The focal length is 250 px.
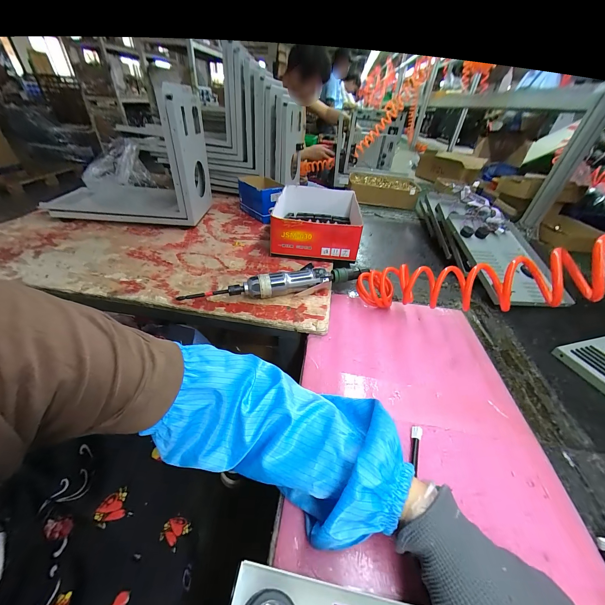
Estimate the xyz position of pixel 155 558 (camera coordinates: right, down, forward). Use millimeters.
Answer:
(-211, 369, 368)

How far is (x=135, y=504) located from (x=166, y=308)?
0.936 feet

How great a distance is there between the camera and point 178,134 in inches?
22.39

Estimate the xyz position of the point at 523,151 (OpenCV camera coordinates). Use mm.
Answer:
(1168, -797, 1344)

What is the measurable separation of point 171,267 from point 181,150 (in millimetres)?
298

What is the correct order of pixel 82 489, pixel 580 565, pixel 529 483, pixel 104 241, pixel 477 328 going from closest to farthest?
pixel 580 565 < pixel 529 483 < pixel 82 489 < pixel 477 328 < pixel 104 241

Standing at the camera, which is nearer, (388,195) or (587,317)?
(587,317)

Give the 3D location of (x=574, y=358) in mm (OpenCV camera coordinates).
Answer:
(430, 89, 403)

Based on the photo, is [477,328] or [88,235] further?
[88,235]

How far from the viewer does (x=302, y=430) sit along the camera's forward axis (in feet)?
0.78

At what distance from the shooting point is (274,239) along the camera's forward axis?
566mm

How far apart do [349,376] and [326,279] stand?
0.19 meters

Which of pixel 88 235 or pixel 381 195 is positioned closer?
pixel 88 235

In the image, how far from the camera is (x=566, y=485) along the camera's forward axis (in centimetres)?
27.1

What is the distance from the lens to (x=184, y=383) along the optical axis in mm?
229

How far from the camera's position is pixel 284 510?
235 mm

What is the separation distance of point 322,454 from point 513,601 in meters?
0.14

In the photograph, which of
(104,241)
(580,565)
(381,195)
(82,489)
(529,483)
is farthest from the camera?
(381,195)

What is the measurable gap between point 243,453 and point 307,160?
1880 millimetres

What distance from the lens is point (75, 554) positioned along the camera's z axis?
325mm

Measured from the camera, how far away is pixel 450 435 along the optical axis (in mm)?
298

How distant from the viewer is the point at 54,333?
6.26 inches

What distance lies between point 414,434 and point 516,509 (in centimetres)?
10.5
